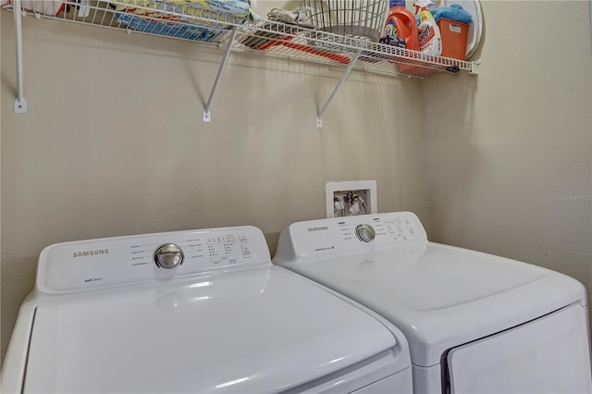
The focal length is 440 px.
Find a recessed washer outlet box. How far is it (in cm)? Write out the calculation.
Pixel: (351, 198)
Edge pixels: (326, 200), (376, 196)
Apparent size = sqrt((376 - 326)^2 + (200 - 196)^2) = 50 px
Real size: about 21.1 cm
Distance = focal length * real size / apparent size = 440 * 21.1 / 50 = 185.7 cm
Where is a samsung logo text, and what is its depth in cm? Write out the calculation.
Pixel: (91, 252)
Edge pixels: (72, 254), (108, 251)
Apparent size = sqrt((108 - 72)^2 + (254 - 251)^2) = 36 px
Real size: about 9.8 cm
Distance = focal length * real size / apparent size = 440 * 9.8 / 36 = 119.8 cm
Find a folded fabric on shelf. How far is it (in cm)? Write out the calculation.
Pixel: (166, 28)
Edge pixels: (116, 18), (215, 36)
Apparent size = sqrt((215 - 116)^2 + (36 - 18)^2) = 101 px
Real size: about 31.9 cm
Distance = focal length * real size / apparent size = 440 * 31.9 / 101 = 139.0 cm
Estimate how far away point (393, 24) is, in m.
1.669
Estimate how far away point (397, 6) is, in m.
1.721
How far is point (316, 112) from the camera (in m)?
1.734
